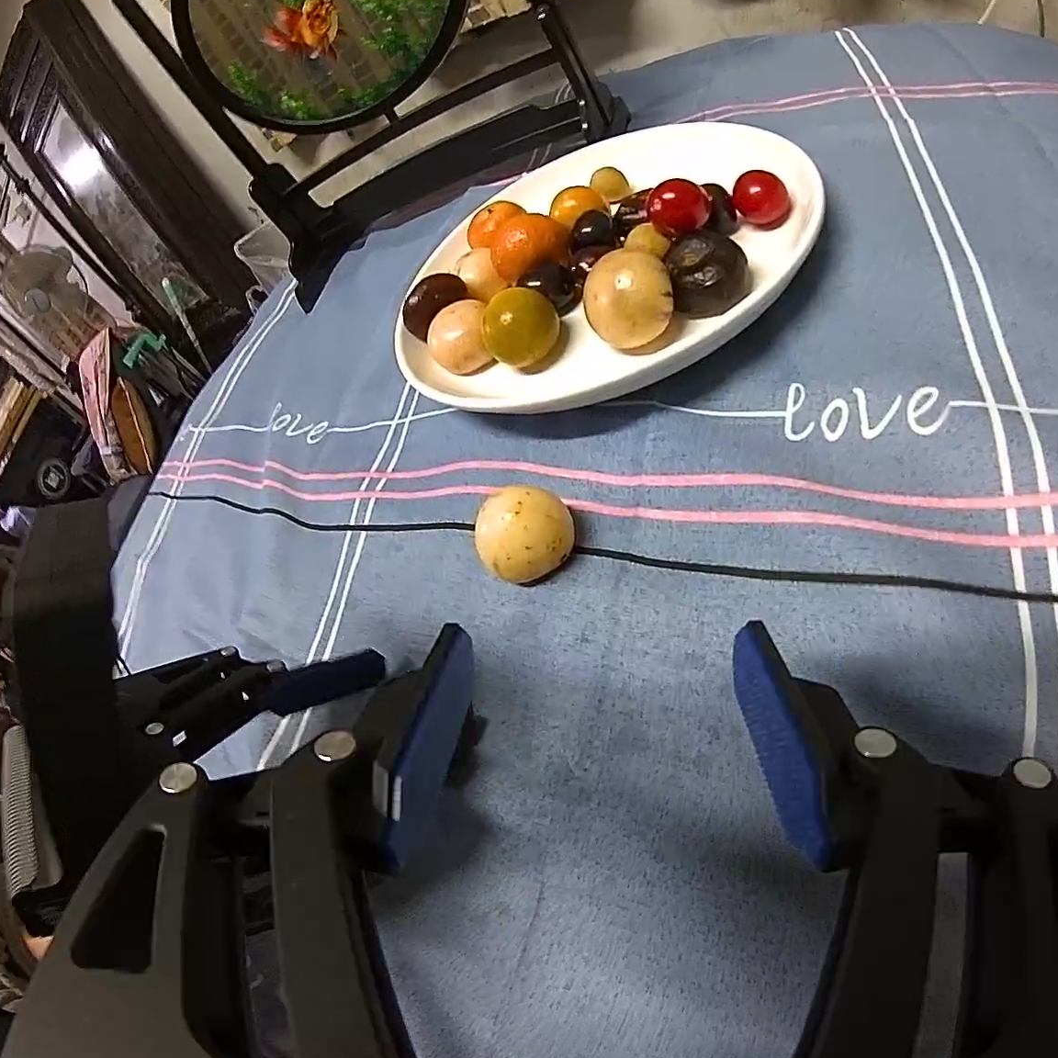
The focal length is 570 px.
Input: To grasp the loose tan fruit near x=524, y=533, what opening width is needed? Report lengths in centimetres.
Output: 3.9 centimeters.
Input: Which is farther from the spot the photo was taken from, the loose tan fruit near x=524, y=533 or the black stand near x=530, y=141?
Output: The black stand.
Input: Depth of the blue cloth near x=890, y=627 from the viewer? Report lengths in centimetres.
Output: 15.5 centimeters.
